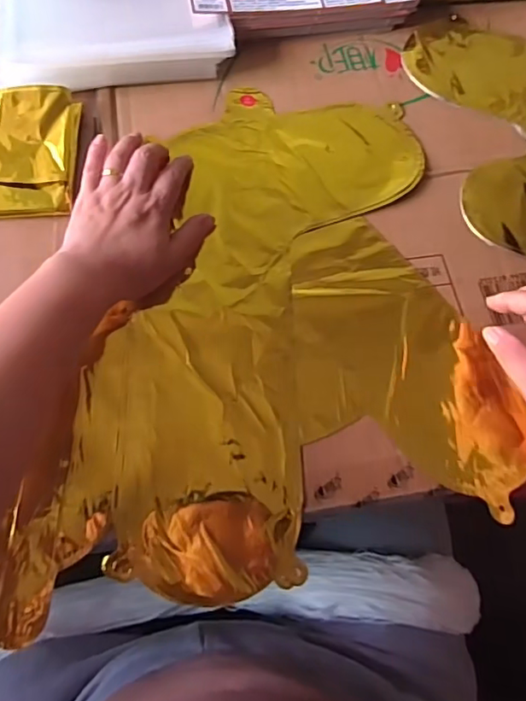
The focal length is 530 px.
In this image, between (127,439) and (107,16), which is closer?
(127,439)

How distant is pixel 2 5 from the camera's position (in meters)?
0.460

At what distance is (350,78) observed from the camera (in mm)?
498

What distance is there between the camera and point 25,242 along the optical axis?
41.5 cm

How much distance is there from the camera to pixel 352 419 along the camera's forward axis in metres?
0.413

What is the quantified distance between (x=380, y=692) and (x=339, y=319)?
0.297 meters

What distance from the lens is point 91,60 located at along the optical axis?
0.427 m

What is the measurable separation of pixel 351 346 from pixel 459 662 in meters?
0.357

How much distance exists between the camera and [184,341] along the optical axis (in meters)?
0.407

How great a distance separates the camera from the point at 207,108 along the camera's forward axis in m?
0.474

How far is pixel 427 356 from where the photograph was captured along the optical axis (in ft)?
1.420

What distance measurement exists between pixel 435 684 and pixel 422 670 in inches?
0.60

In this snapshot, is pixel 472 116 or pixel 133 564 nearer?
pixel 133 564

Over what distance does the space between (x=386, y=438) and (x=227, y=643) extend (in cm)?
23.1

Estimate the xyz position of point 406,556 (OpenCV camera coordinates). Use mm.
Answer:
(142, 198, 610)

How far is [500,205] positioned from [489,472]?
0.220 meters

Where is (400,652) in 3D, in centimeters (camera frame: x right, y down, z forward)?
(12.3, 26.9, 57.7)

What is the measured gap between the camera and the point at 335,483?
402 mm

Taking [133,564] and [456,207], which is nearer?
[133,564]

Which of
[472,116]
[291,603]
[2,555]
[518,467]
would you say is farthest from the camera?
[291,603]

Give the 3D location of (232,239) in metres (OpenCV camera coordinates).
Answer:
(-0.026, -0.095, 0.435)

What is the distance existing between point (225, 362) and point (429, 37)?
1.318 ft

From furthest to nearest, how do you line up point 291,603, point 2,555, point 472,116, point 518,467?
point 291,603
point 472,116
point 518,467
point 2,555
